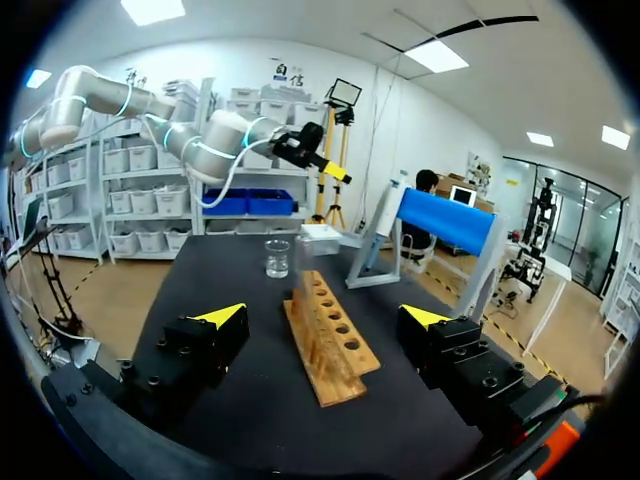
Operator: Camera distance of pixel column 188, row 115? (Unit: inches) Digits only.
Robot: 58.8
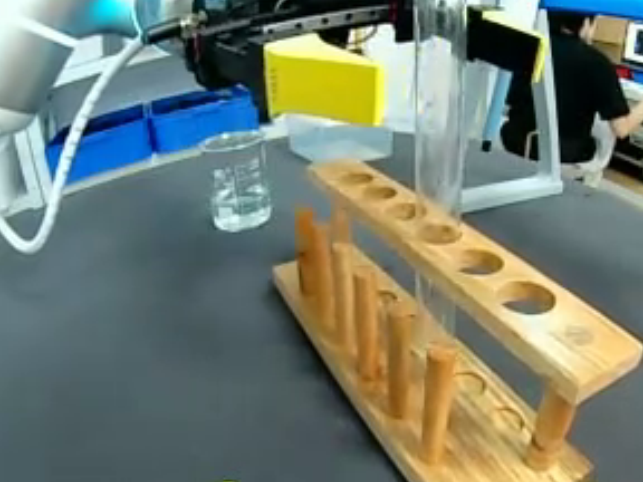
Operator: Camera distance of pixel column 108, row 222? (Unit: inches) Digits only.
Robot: 20.6
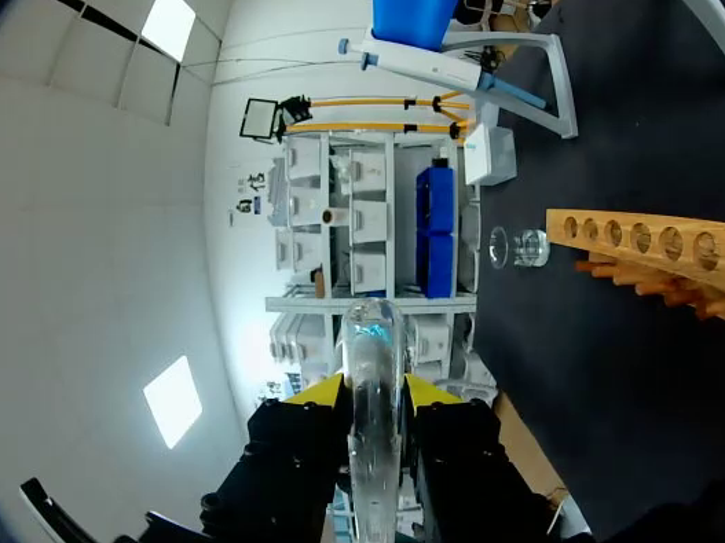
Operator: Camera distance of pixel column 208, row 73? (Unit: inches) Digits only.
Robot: 80.7
